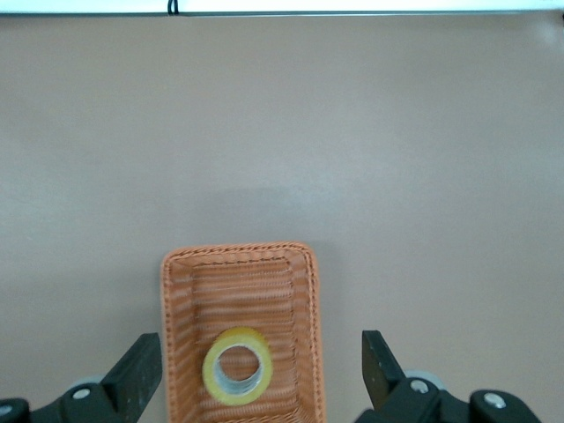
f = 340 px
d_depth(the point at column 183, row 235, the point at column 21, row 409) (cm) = 48.1
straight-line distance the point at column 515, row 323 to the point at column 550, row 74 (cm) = 46.0
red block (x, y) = Not visible
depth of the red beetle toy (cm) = No red beetle toy in this image
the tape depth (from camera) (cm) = 56.9
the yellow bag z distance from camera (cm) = Can't see any yellow bag
